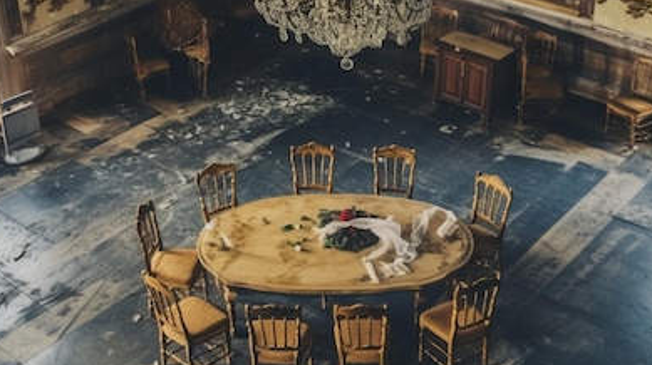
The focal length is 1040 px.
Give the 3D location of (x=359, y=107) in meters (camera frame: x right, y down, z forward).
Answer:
(0.39, -0.86, 11.97)

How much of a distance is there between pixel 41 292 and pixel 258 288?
223cm

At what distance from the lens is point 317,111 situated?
1188cm

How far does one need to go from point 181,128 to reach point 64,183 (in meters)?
1.55

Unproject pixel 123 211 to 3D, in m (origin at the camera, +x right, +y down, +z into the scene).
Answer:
(-1.95, 0.28, 10.10)

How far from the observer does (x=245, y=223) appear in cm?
863

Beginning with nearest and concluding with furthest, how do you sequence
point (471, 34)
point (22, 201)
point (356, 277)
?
point (356, 277) → point (22, 201) → point (471, 34)

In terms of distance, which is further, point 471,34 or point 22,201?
point 471,34

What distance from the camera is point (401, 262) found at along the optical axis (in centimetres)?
805

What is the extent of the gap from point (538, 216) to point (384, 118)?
2.52 m

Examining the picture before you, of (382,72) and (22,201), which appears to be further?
(382,72)

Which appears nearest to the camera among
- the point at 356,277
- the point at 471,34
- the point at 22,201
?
the point at 356,277

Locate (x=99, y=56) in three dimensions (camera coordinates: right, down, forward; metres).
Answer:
(-2.64, -1.48, 12.26)

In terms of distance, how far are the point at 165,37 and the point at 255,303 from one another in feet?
14.9

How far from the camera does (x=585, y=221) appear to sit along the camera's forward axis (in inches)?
388

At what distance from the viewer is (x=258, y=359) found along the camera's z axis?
774cm

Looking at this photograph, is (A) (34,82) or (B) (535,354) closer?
(B) (535,354)

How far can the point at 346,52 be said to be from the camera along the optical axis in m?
7.84

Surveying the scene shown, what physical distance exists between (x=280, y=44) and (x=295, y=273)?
6095 millimetres

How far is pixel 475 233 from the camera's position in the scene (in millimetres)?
8850

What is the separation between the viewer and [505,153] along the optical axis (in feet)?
36.1

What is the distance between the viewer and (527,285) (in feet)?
29.6

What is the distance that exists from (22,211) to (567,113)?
5995 millimetres
